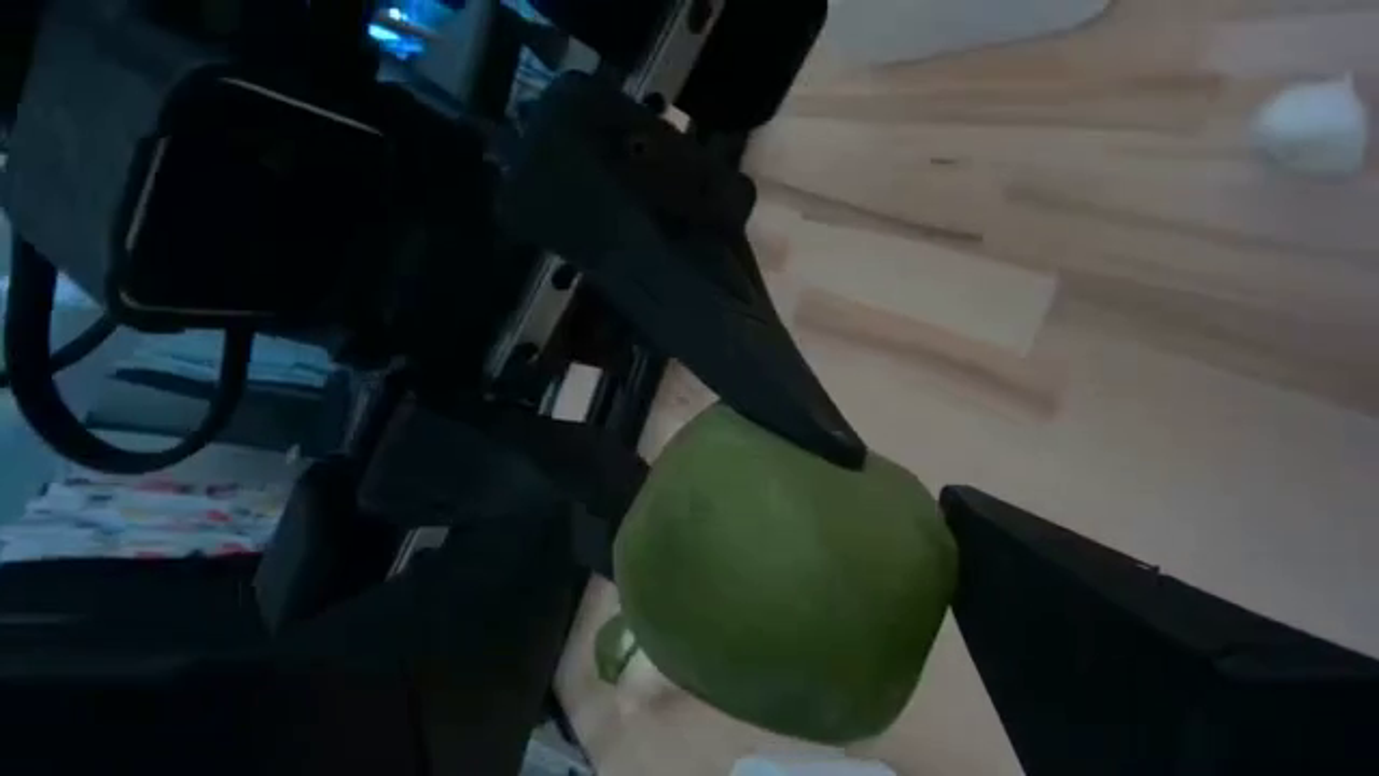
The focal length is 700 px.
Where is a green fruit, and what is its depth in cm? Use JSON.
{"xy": [787, 552], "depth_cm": 9.6}
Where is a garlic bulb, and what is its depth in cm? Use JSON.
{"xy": [1315, 119], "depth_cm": 24.5}
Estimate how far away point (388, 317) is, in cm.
15.5
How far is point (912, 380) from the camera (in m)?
0.392
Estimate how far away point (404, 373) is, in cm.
16.0
